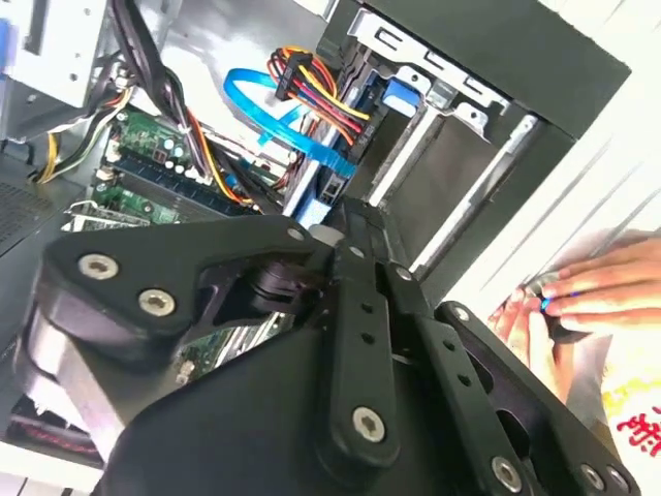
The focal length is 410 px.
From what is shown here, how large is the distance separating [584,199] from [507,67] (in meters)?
0.285

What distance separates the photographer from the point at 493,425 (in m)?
0.074

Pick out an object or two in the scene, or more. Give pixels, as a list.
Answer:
- blue flat cable [288, 123]

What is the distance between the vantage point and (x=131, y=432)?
5.3cm

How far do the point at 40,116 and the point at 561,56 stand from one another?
0.271 m

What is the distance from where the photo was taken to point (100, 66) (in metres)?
0.258

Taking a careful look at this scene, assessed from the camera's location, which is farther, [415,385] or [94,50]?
[94,50]

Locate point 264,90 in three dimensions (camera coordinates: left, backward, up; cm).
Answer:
(5.4, -34.5, 13.2)

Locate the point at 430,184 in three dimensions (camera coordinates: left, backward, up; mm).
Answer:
(-79, -318, 48)

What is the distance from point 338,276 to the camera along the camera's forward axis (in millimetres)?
103

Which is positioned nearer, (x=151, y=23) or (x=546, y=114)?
(x=546, y=114)

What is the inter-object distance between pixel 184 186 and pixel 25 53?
0.579ft

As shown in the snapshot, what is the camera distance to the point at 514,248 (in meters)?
0.430

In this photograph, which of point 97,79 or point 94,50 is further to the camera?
point 97,79

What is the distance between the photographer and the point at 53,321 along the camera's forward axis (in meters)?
0.066

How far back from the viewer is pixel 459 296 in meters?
0.460

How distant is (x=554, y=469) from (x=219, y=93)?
0.347 m

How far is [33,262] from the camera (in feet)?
1.097
